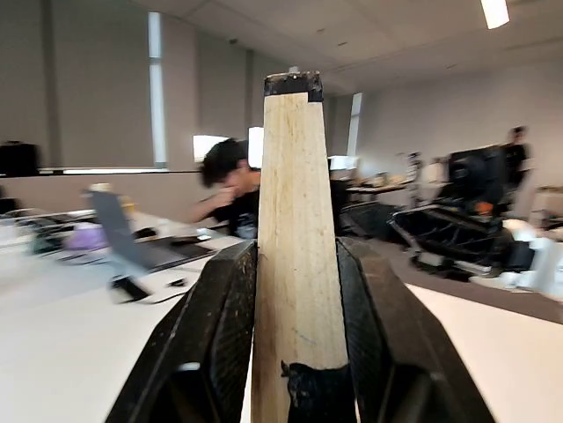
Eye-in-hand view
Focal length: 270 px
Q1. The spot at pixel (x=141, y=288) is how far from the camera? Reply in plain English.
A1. Depth: 0.659 m.

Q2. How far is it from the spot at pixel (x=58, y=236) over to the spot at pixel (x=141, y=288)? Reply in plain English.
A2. approx 0.534 m

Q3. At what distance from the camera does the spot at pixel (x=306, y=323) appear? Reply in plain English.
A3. About 0.080 m from the camera.

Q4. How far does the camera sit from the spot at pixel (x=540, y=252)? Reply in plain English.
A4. Depth: 0.202 m.

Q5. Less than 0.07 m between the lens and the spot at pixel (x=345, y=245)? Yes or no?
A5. No.

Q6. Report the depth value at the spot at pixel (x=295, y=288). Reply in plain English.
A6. It's 0.085 m away.

